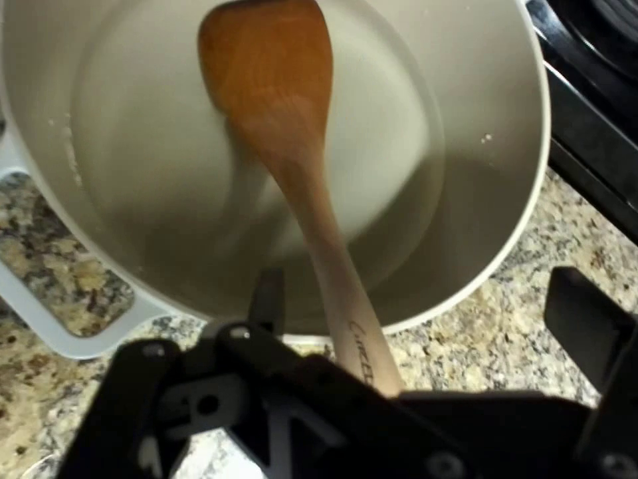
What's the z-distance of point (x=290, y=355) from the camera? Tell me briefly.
The z-distance from the camera to point (x=290, y=355) is 4.0 inches.
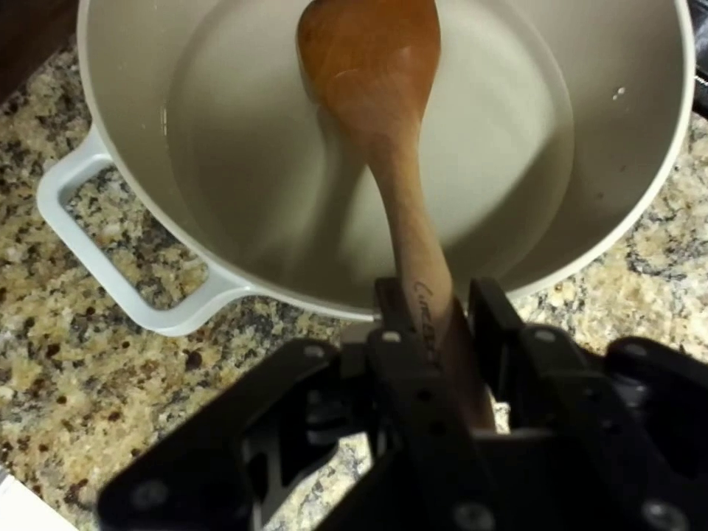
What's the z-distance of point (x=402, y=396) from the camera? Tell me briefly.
The z-distance from the camera to point (x=402, y=396) is 3.9 inches.
